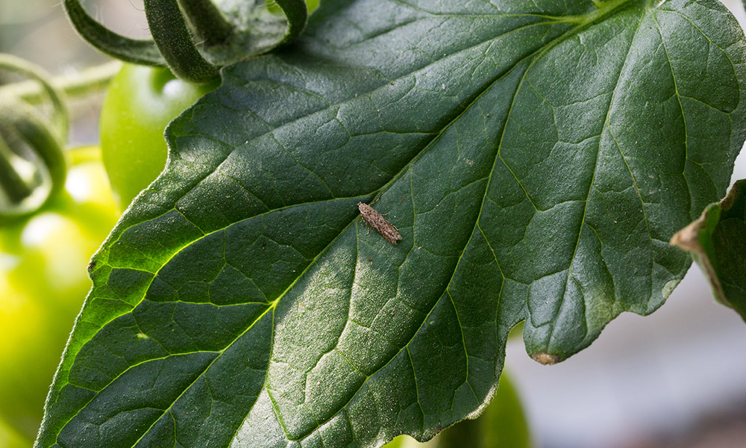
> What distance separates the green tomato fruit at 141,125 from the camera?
15.9 cm
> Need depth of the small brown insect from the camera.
13.9 cm
